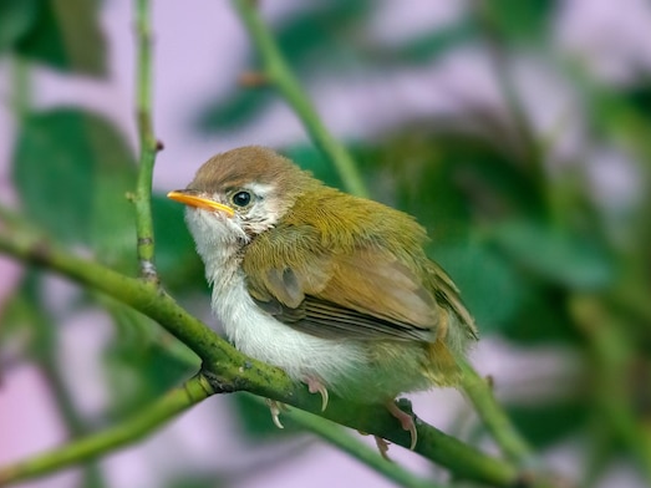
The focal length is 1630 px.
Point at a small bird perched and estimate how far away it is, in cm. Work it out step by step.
Location: (325, 280)
Opposite edges: (193, 181), (454, 382)
Apparent span = √((454 − 193)² + (382 − 181)²) = 329 px
True span ≈ 6.3 cm
Distance from the camera = focal length × true span / apparent span = 1630 × 6.3 / 329 = 31.2 cm
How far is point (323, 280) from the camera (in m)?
0.322
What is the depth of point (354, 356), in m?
0.298
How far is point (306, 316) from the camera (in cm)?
31.6
